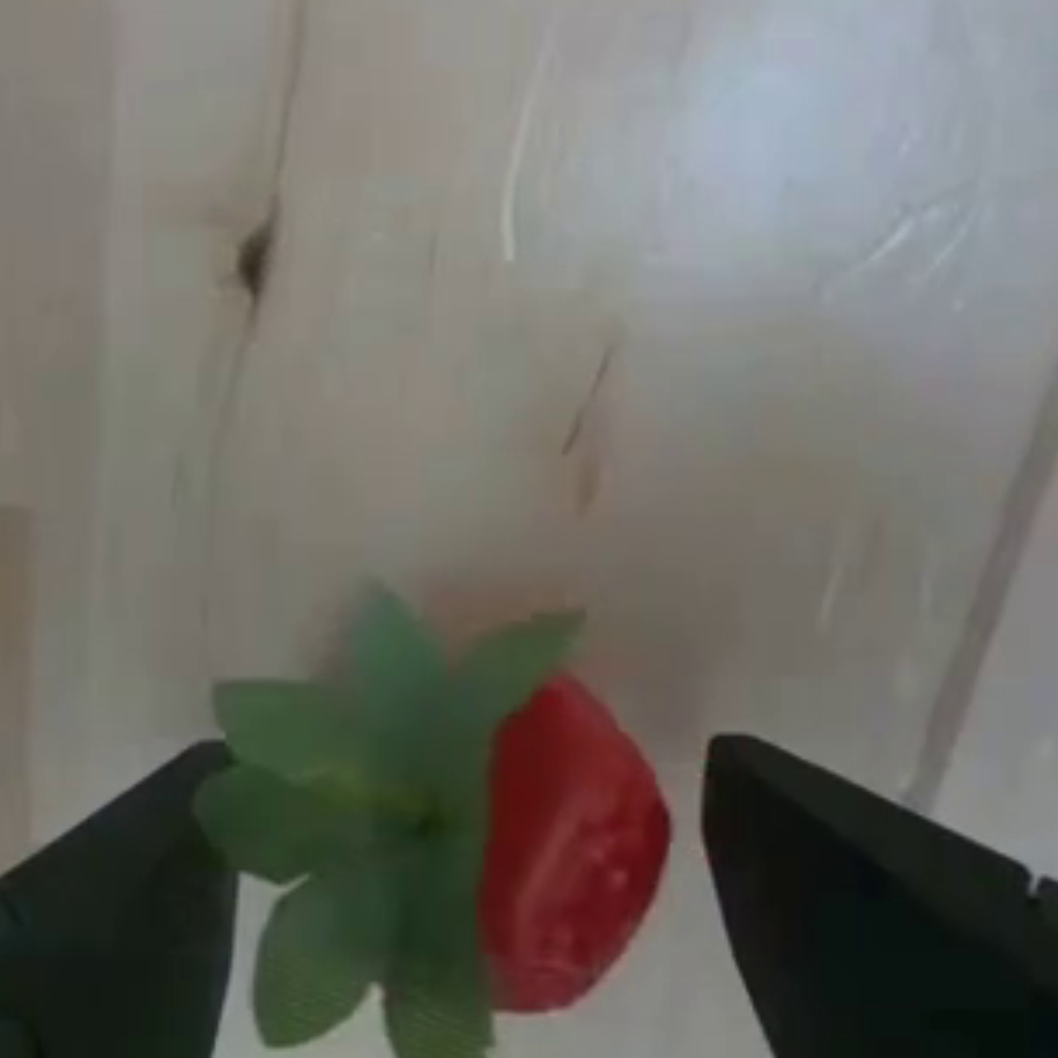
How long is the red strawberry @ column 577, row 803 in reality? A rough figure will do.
3 cm

